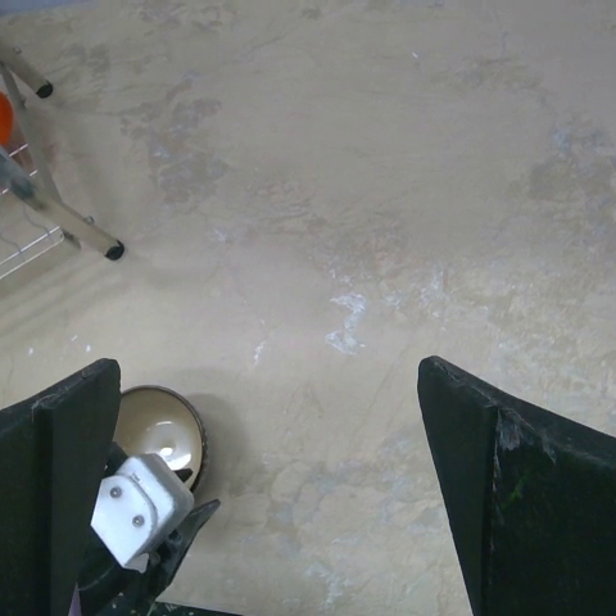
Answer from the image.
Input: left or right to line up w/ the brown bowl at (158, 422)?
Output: Left
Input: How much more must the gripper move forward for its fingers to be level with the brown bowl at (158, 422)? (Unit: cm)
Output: 14.4 cm
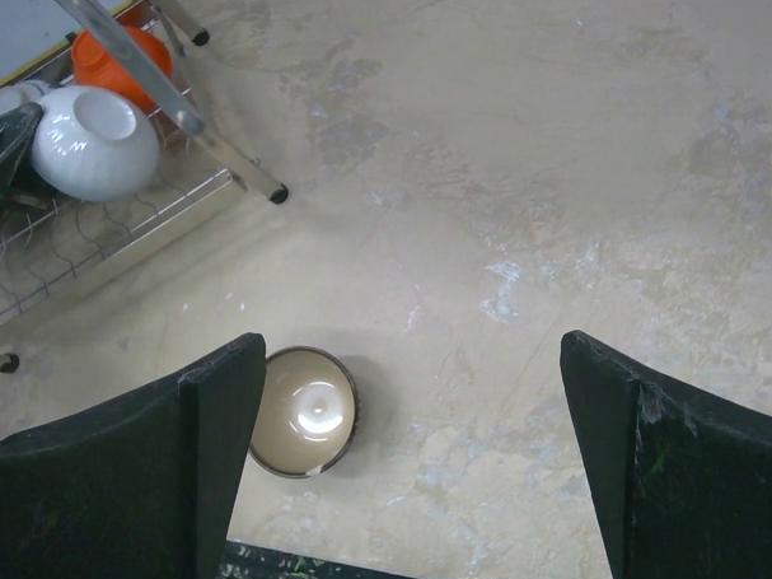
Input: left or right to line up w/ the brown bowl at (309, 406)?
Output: Left
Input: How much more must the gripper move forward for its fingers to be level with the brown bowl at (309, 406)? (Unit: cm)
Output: 13.7 cm
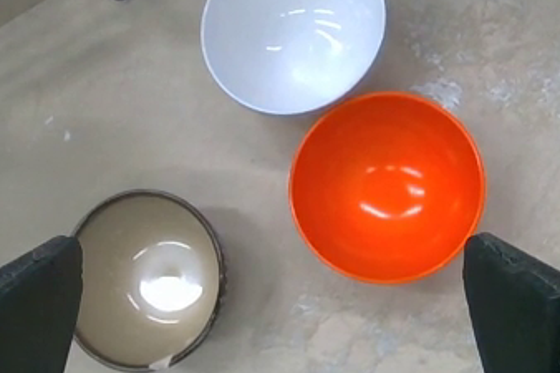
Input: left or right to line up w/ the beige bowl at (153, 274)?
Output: Left
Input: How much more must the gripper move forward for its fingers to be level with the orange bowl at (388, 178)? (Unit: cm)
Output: 17.9 cm
